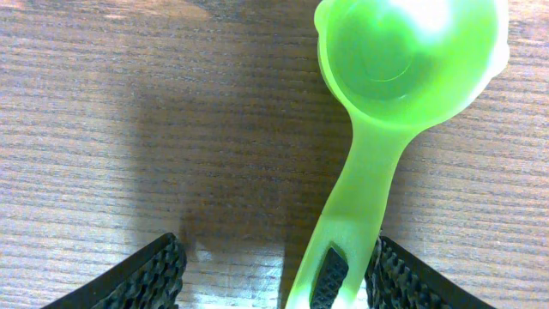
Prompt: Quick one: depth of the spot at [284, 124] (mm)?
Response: Roughly 94 mm

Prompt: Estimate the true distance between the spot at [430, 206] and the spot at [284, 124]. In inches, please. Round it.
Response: Roughly 2 in

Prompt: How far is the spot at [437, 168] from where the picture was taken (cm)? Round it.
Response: Roughly 10 cm

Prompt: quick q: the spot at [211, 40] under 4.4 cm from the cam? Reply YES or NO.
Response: NO

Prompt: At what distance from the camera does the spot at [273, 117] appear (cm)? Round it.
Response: Roughly 9 cm

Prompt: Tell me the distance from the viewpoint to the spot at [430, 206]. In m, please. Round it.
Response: Roughly 0.10 m

